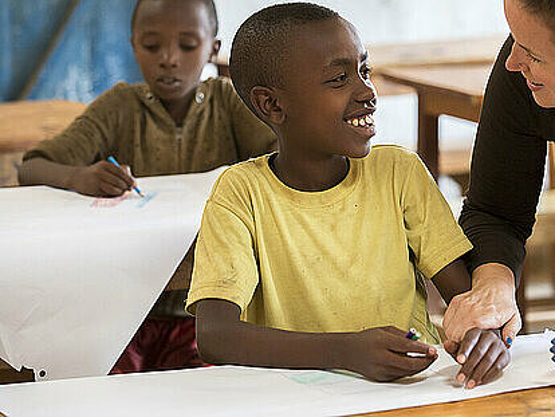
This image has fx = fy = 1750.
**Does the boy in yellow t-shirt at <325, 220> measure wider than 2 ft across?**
No.

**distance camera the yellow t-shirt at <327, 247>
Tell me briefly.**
The range from the camera to the yellow t-shirt at <327, 247> is 6.9 ft.

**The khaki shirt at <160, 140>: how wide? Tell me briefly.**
The width of the khaki shirt at <160, 140> is 1.3 ft.

